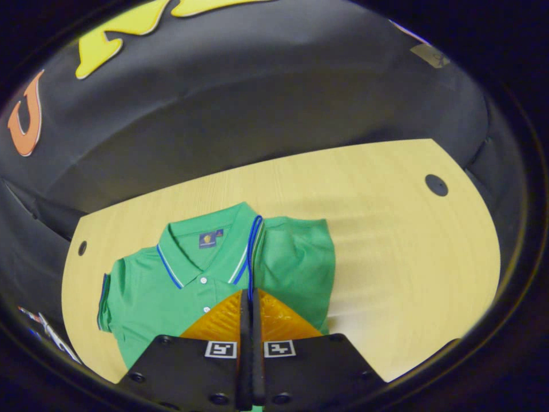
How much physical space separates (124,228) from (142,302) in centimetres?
20.2

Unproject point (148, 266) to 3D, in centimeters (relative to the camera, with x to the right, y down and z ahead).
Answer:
(-19.4, 11.0, 22.4)

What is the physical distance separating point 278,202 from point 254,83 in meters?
0.20

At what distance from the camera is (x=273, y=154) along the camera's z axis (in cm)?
33.2

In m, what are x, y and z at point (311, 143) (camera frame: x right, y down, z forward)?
(0.072, -0.132, 0.322)

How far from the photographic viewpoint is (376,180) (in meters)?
0.27

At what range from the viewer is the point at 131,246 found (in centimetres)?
26.2

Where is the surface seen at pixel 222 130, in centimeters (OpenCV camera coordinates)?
(-8.0, -13.9, 26.2)

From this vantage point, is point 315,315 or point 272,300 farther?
point 315,315

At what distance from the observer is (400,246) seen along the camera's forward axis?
0.644 feet

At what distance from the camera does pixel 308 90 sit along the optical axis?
219 mm

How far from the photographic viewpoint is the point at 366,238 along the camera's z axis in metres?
0.21

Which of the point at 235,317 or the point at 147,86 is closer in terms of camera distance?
the point at 235,317

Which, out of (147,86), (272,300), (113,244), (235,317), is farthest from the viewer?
(113,244)

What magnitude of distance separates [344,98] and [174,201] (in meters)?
0.38

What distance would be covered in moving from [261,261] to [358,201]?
16.7 cm

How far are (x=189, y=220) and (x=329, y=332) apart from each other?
269 millimetres

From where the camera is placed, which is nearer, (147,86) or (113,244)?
(147,86)

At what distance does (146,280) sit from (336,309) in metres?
0.27

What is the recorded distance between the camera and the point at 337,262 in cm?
20.3

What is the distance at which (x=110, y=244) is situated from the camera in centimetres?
27.2

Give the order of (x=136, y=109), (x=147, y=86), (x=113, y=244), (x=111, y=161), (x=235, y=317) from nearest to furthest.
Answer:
(x=235, y=317), (x=147, y=86), (x=136, y=109), (x=111, y=161), (x=113, y=244)

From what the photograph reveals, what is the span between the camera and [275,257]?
0.21 metres
